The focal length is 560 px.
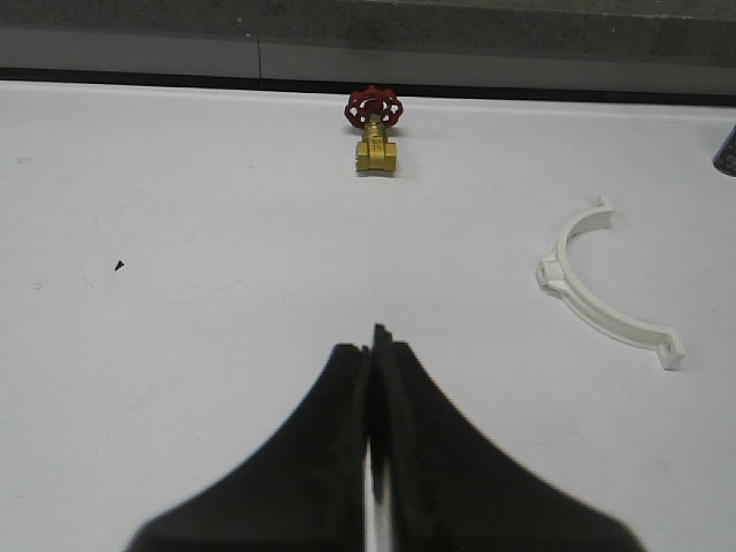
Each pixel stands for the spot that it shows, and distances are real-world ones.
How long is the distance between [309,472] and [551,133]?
52.5 centimetres

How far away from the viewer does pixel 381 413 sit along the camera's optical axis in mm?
103

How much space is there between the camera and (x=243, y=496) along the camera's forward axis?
0.215ft

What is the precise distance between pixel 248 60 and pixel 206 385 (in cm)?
33.6

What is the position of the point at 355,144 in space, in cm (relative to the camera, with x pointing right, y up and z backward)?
(-1.2, 9.7, -51.7)

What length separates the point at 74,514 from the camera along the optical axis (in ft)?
0.95

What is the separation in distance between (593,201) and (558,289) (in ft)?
0.40

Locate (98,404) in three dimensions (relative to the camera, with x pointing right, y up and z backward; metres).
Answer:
(-0.157, -0.089, -0.331)

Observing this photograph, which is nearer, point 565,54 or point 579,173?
point 579,173

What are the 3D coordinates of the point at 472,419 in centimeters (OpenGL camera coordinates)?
(6.2, -10.1, -34.0)

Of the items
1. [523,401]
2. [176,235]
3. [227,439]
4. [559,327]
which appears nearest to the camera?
[227,439]

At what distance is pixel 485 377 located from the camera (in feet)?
1.18

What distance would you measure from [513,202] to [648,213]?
112 millimetres

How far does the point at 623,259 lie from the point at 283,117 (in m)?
0.32

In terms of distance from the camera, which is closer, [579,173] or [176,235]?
[176,235]

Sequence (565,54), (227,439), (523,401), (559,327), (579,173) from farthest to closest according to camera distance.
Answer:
(565,54) > (579,173) > (559,327) > (523,401) > (227,439)

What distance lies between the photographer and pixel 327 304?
0.39m

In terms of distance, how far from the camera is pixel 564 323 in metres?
0.39

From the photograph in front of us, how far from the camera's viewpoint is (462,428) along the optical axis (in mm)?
85

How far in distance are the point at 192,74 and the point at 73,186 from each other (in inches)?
6.84

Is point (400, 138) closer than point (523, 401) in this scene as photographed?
No

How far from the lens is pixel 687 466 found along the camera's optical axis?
1.074 ft

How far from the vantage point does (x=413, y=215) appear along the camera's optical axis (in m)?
0.46
